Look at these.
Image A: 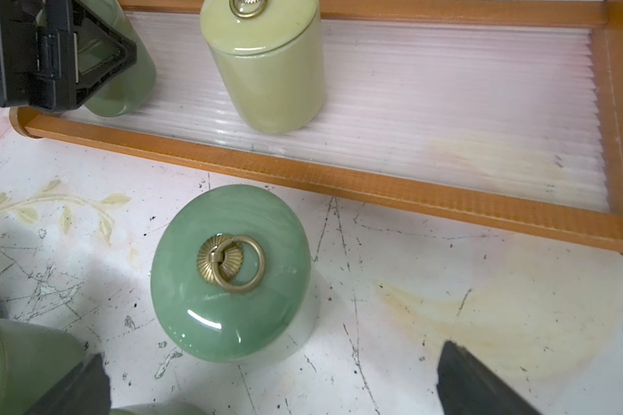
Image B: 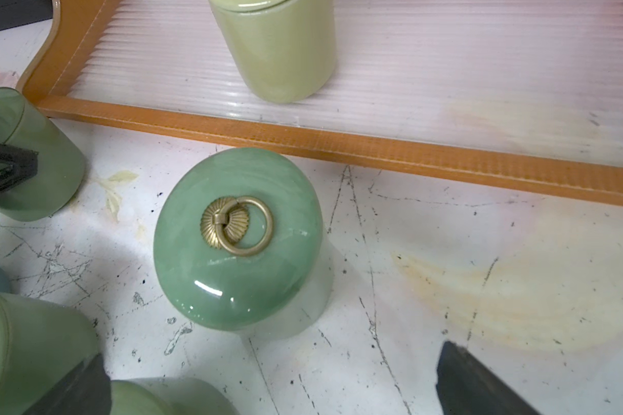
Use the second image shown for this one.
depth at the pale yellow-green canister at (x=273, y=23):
7.9 inches
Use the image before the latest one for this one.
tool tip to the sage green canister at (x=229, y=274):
2.4 inches
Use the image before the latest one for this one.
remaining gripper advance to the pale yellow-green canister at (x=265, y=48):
5.9 inches
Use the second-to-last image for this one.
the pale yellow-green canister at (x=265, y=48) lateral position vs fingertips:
0.2 inches left
